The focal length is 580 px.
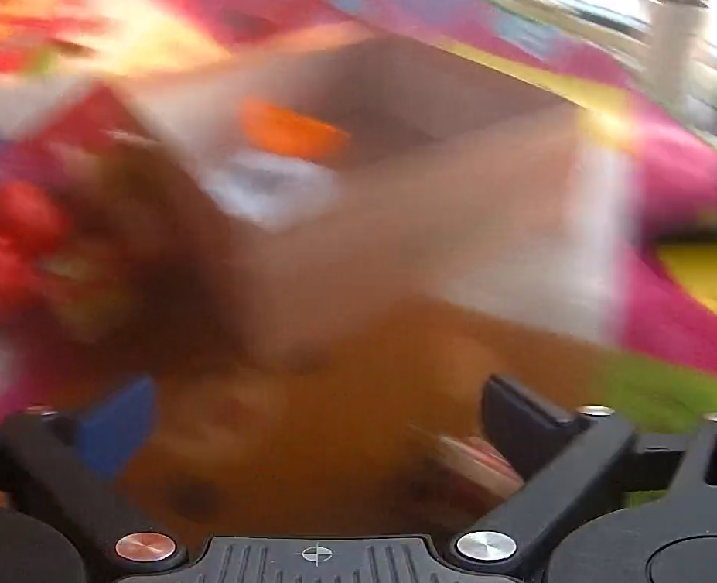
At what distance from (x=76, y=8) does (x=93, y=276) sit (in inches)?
12.28

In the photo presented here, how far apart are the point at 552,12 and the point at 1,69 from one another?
2327 millimetres

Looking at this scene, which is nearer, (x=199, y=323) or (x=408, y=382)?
(x=408, y=382)

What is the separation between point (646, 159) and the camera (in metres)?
0.362

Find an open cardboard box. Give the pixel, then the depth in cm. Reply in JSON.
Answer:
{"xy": [391, 208], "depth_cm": 23.1}

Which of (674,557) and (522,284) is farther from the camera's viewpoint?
(522,284)

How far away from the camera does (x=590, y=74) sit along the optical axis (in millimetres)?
526

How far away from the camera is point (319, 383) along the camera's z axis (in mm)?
225

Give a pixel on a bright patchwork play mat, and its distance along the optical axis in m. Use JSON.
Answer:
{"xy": [677, 324], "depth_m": 0.246}

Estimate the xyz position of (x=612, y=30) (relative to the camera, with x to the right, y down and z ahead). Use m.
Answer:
(1.039, -1.009, 1.985)

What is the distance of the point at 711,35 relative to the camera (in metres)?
1.484

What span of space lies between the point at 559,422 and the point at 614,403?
119 millimetres

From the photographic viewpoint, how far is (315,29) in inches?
19.65

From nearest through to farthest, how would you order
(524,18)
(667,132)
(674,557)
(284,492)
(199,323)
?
(674,557) → (284,492) → (199,323) → (667,132) → (524,18)

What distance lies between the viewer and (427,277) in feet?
0.871

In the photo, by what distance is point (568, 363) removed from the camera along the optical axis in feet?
0.756

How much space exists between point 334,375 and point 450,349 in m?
0.050

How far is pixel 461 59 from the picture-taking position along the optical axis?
0.334 m

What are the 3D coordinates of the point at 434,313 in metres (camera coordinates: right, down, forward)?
(0.033, 0.010, 0.255)
